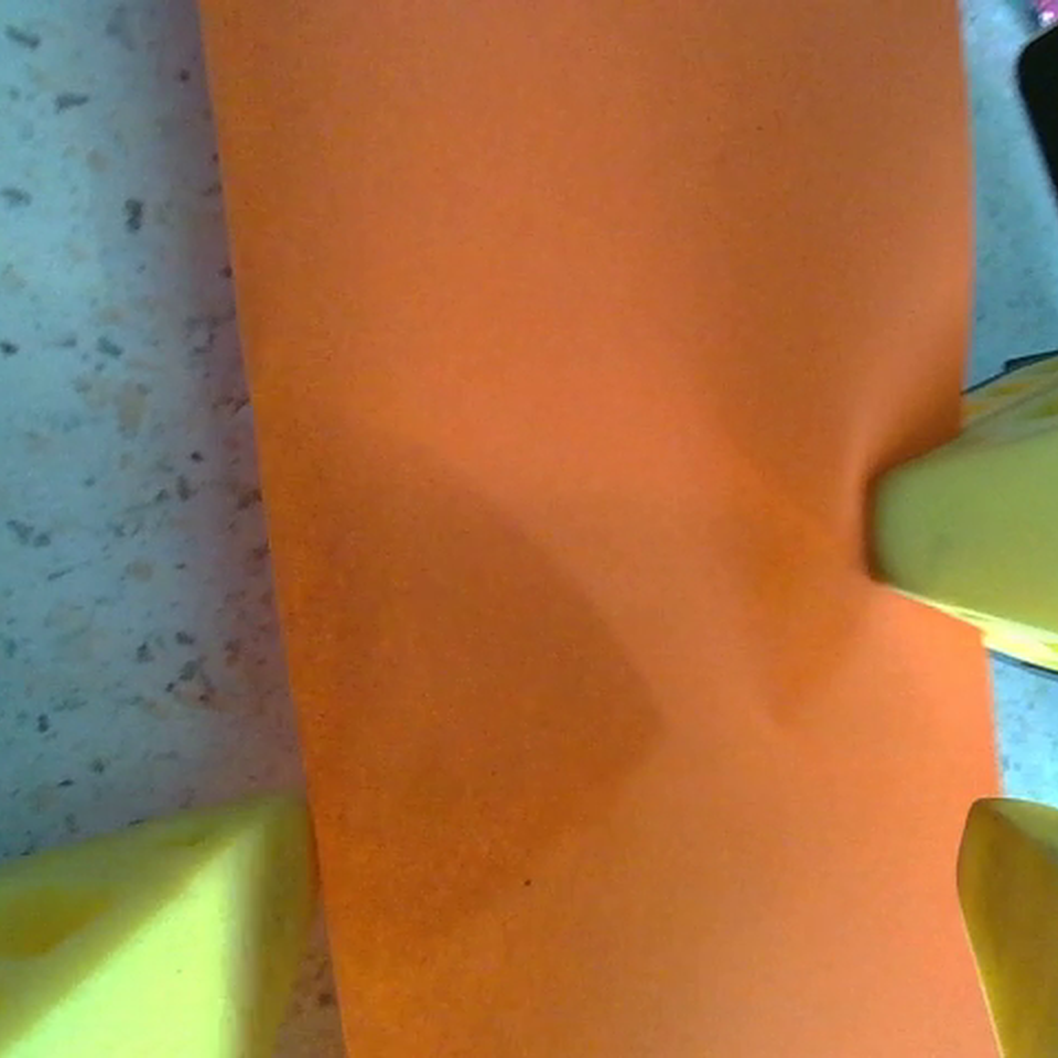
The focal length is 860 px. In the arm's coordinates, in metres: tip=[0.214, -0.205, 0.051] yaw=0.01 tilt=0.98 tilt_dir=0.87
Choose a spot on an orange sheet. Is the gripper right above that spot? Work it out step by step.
Orange sheet: pixel (602, 274)
Going straight down, the gripper lands at: (472, 816)
Offset right in the image ≈ 0.014 m
Offset up in the image ≈ 0.081 m
Image right, in the arm's axes = (cos(yaw), sin(yaw)) = (cos(0.01), sin(0.01)) = (1.000, 0.010)
Image up, in the arm's axes = (-sin(yaw), cos(yaw)) = (-0.010, 1.000)
Move = offset right × image right + offset up × image up = 0.014 × (1.000, 0.010) + 0.081 × (-0.010, 1.000) = (0.013, 0.081) m
Goal = tip + move = (0.214, -0.205) + (0.013, 0.081) = (0.227, -0.124) m
Distance to move = √(0.013² + 0.081²) = 0.082 m
Lined up (within 0.02 m)? 0.082 ≥ 0.02, so no
